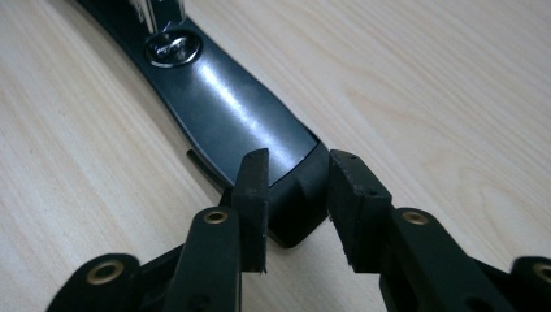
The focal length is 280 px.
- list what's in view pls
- A dark stapler-like object with an oval badge and a bit of shiny metal at the top edge, two gripper fingers, and a light wood-grain surface.
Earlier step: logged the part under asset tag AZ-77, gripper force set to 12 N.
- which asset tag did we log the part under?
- Asset tag AZ-77
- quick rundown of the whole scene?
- A glossy dark stapler-like object lies diagonally on a pale wood-grain surface, with an oval badge on top and some shiny metal at the upper edge of the frame. Two black gripper fingers with brass-coloured fittings at their joints reach in from the bottom, around the object's near end.
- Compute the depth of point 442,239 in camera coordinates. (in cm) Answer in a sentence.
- The distance between the camera and point 442,239 comes out to 6.2 cm.
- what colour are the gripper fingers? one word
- Black
